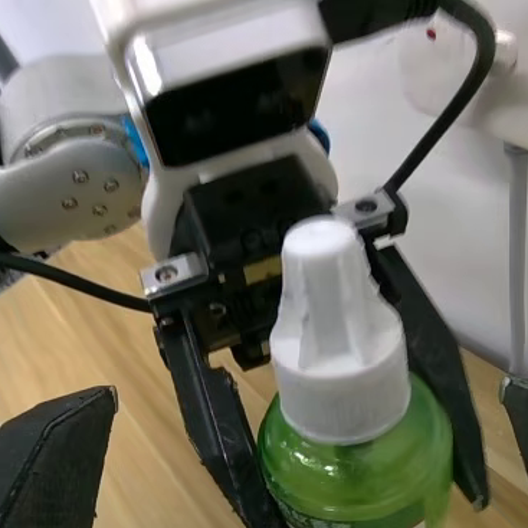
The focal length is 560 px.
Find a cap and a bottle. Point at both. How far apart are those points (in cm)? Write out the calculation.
Cap: at (338, 351), depth ≈ 9.6 cm
Bottle: at (354, 438), depth ≈ 10.6 cm
Difference across the image ≈ 1.7 cm
Depth difference = 10.6 - 9.6 = 1.0 cm
Straight-line distance = sqrt(difference across the image^2 + depth difference^2) = sqrt(1.7^2 + 1.0^2) = 2.0 cm
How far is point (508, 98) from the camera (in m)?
0.201
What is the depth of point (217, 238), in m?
0.149
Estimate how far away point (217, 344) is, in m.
0.168
